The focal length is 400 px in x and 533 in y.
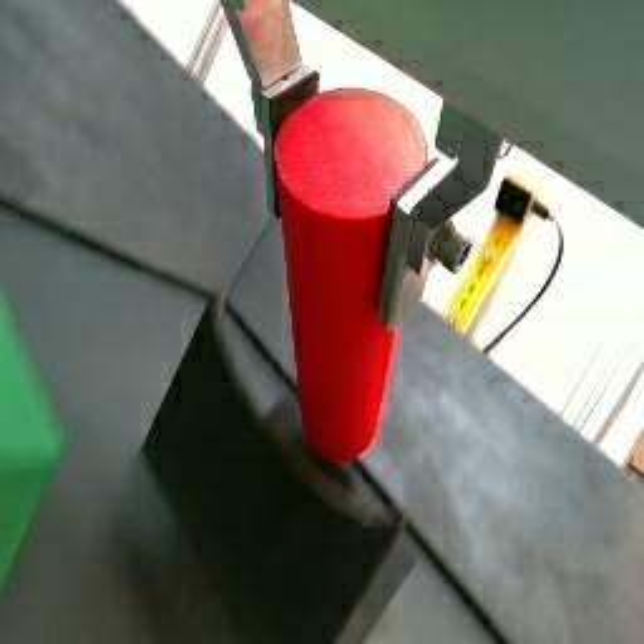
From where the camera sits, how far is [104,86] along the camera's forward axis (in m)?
0.38

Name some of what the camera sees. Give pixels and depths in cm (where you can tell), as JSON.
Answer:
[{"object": "dark fixture", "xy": [252, 479], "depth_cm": 16.8}, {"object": "yellow cable", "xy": [491, 252]}]

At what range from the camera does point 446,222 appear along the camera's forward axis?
106 mm

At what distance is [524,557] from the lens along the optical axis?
0.34m

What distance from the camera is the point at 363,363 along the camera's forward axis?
0.16m

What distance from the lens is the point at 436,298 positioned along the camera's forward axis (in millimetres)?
604

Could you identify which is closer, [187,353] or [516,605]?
[187,353]

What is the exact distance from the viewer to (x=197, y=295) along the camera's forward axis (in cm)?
46.6

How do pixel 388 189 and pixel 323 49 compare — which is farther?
pixel 323 49

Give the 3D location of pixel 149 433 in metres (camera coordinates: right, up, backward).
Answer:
(-0.086, -0.043, -0.204)

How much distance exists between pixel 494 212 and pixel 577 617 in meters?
0.40

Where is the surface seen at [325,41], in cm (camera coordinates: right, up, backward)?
(2.4, 44.5, -81.8)

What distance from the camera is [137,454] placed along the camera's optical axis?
20.1 cm

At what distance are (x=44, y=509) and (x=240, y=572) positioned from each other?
7.7 cm

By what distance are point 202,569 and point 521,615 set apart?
273mm

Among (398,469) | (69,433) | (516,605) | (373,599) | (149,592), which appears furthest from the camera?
(398,469)

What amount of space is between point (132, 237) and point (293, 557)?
12.61 inches

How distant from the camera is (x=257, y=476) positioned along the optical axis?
0.548ft
